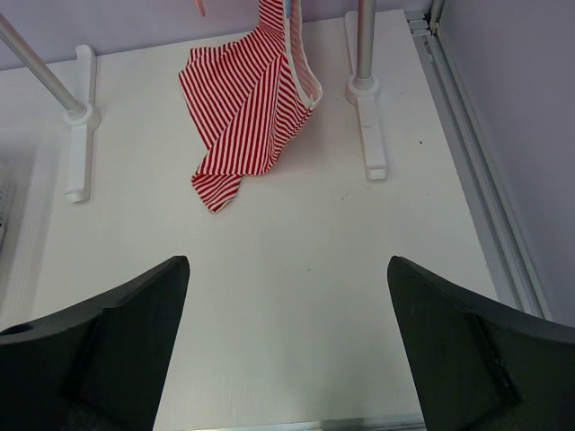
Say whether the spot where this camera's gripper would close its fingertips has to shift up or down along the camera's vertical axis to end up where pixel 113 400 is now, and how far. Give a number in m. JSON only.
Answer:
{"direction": "down", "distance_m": 0.026}

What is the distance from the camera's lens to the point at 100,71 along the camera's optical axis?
2.341ft

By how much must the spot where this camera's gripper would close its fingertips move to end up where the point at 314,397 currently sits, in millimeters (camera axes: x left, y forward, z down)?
(-30, 279, 199)

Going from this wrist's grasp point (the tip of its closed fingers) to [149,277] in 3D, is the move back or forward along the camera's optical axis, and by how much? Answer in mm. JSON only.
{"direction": "back", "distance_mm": 33}

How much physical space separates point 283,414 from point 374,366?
0.12 m

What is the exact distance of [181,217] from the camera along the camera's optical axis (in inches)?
21.67

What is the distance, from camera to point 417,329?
117 mm

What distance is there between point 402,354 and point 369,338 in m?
0.04

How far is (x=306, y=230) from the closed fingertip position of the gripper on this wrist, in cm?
37.2

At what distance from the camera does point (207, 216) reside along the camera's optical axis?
547mm

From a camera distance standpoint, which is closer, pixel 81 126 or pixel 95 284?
pixel 95 284

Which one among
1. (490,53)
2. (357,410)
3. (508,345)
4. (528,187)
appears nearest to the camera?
(508,345)

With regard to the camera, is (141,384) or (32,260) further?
(32,260)

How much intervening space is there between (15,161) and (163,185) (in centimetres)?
30.3

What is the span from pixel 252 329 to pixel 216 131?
13.40 inches

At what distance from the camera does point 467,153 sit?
1.837 ft

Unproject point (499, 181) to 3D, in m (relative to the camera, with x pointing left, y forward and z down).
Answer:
(-0.320, 0.538, -0.058)

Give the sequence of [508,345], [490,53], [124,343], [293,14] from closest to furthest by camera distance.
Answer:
[508,345] < [124,343] < [293,14] < [490,53]

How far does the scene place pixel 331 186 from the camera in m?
0.55

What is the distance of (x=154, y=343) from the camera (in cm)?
11.2

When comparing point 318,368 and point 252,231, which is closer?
point 318,368

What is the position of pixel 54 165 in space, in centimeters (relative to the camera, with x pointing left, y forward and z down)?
(42.3, 62.2, -9.6)

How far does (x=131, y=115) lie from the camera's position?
0.65 m

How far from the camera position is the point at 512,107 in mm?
500

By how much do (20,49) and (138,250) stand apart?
33.5cm

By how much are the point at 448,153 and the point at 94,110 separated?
0.62 m

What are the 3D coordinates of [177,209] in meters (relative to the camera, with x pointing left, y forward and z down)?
(0.180, 0.558, -0.015)
